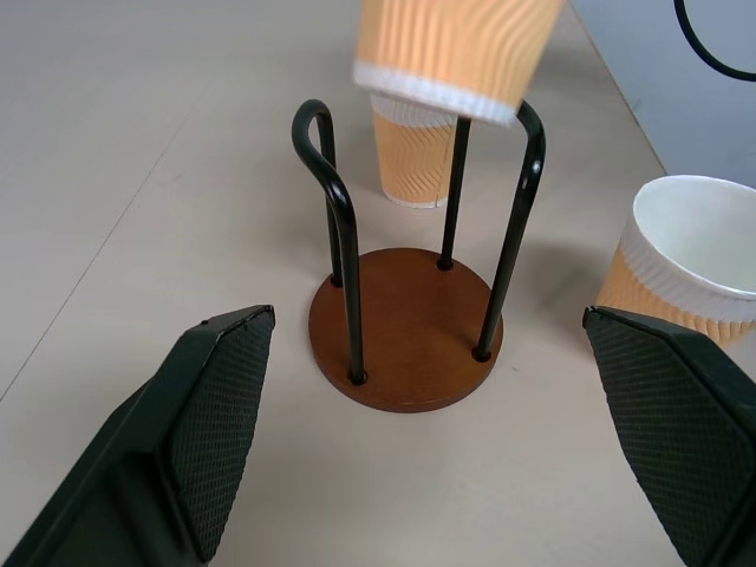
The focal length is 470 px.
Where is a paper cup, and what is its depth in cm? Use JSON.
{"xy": [453, 56], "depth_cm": 12.3}
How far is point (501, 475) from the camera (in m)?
0.206
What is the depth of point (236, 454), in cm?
8.1
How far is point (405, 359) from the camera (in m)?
0.234
